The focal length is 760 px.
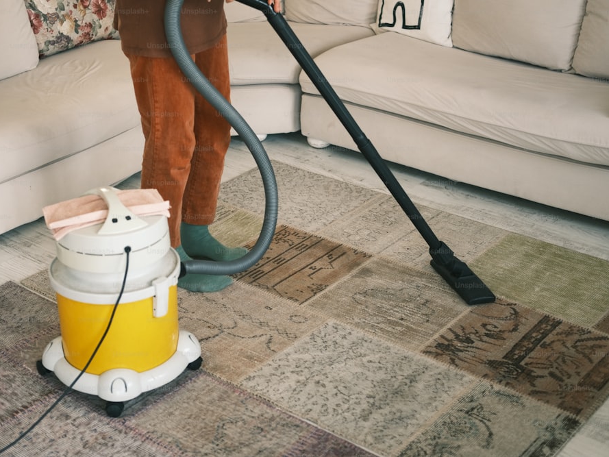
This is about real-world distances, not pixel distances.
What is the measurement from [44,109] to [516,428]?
1.74 metres

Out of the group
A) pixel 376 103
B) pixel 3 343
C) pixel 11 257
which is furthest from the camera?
pixel 376 103

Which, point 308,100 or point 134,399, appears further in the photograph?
point 308,100

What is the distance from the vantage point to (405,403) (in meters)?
1.76

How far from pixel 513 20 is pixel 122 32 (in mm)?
1688

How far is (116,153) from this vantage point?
9.01ft

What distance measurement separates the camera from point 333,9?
3504 mm

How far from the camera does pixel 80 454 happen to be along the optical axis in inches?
62.8

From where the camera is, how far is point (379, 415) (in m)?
1.72

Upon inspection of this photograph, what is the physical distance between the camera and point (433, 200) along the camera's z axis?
280 centimetres

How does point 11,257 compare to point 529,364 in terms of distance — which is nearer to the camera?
point 529,364

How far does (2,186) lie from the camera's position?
7.71 feet

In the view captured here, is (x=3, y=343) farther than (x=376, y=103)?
No

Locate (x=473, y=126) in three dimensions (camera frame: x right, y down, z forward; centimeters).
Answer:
(59, -36, 267)

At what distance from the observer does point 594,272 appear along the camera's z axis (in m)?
2.34

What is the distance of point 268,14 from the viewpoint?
1911 mm

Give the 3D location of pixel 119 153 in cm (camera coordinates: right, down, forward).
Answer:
(-67, -27, 276)

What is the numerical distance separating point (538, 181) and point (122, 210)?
1.57 m

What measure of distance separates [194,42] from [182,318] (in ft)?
2.39

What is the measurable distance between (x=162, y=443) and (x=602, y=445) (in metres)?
0.95

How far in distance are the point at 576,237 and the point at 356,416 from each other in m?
1.22

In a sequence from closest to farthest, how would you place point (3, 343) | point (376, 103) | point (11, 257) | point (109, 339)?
point (109, 339)
point (3, 343)
point (11, 257)
point (376, 103)

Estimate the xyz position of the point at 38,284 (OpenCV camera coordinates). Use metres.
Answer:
(-0.78, 0.16, 2.22)
